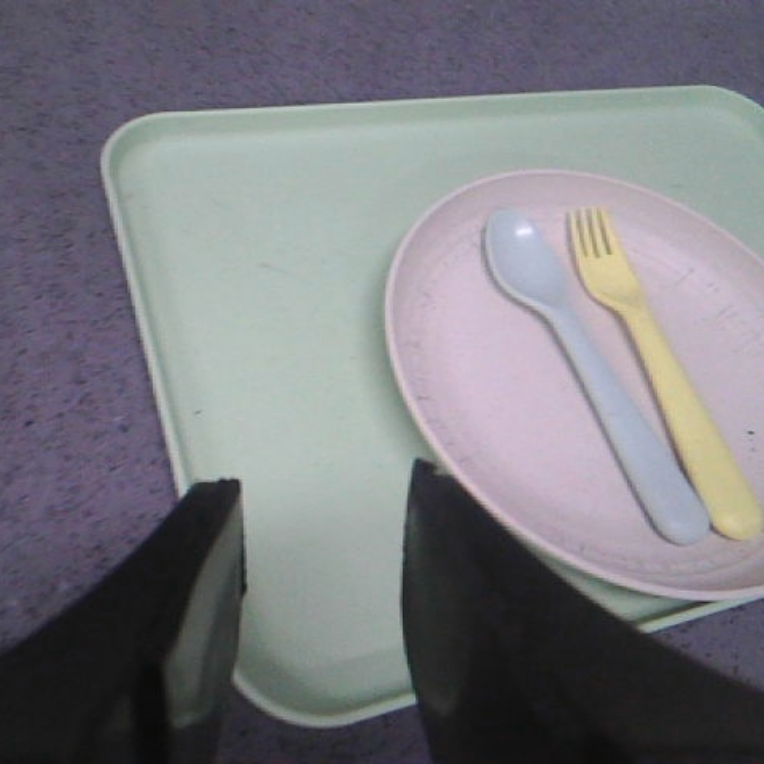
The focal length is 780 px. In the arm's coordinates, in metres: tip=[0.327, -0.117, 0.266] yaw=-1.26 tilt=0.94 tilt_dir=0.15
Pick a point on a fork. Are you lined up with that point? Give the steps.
Fork: pixel (610, 279)
Spot straight below the gripper: (197, 712)
Error right in the image ≈ 0.169 m
Error up in the image ≈ 0.190 m
Image right, in the arm's axes = (cos(yaw), sin(yaw)) = (cos(-1.26), sin(-1.26)) = (0.306, -0.952)
Image up, in the arm's axes = (-sin(yaw), cos(yaw)) = (0.952, 0.306)
Move = error right × image right + error up × image up = 0.169 × (0.306, -0.952) + 0.190 × (0.952, 0.306) = (0.233, -0.103) m
Goal = tip + move = (0.327, -0.117) + (0.233, -0.103) = (0.560, -0.220) m
Length of the move = √(0.233² + (-0.103)²) = 0.255 m
Lined up (within 0.02 m)? 0.255 ≥ 0.02, so no
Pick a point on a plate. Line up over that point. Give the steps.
Plate: pixel (489, 389)
Spot straight below the gripper: (197, 712)
Error right in the image ≈ 0.105 m
Error up in the image ≈ 0.125 m
Image right, in the arm's axes = (cos(yaw), sin(yaw)) = (cos(-1.26), sin(-1.26)) = (0.306, -0.952)
Image up, in the arm's axes = (-sin(yaw), cos(yaw)) = (0.952, 0.306)
Move = error right × image right + error up × image up = 0.105 × (0.306, -0.952) + 0.125 × (0.952, 0.306) = (0.151, -0.062) m
Goal = tip + move = (0.327, -0.117) + (0.151, -0.062) = (0.478, -0.179) m
Length of the move = √(0.151² + (-0.062)²) = 0.163 m
Lined up before the move (within 0.02 m)? 0.163 ≥ 0.02, so no
